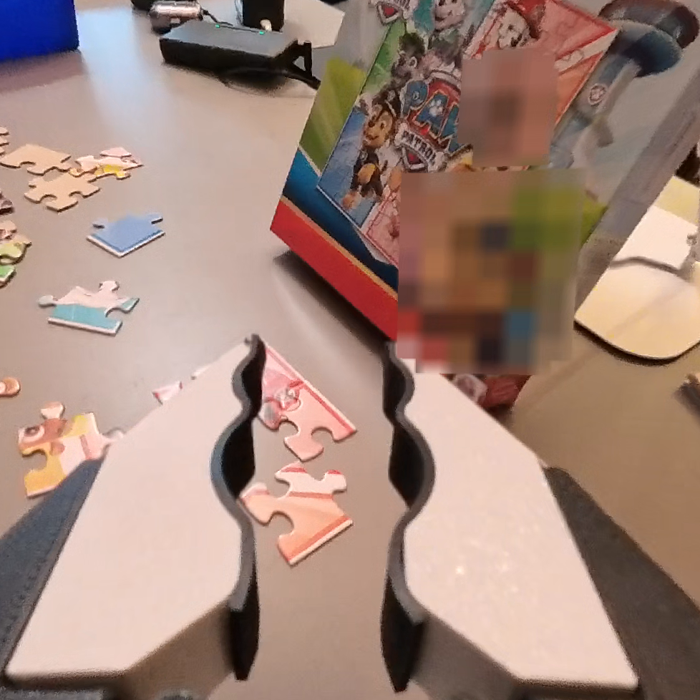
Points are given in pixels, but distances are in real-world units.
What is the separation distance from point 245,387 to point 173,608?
0.184 feet

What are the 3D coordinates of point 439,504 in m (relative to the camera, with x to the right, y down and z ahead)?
(0.013, 0.023, 0.084)

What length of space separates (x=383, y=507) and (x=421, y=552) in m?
0.173

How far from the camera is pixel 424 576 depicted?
0.238ft

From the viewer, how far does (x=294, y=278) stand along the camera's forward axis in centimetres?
35.7

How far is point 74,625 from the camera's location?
0.064 metres

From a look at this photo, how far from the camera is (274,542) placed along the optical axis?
0.227 meters

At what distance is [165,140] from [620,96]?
364mm

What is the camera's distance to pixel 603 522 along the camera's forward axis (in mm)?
82

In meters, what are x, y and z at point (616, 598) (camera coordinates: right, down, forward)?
(0.033, 0.031, 0.071)

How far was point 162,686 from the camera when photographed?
0.199 feet

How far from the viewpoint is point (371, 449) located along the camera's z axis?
0.267 metres

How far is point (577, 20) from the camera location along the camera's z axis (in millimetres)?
231

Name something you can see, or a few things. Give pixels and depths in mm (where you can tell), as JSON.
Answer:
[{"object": "tabletop", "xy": [159, 96], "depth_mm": 538}, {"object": "puzzle box", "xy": [569, 44]}]
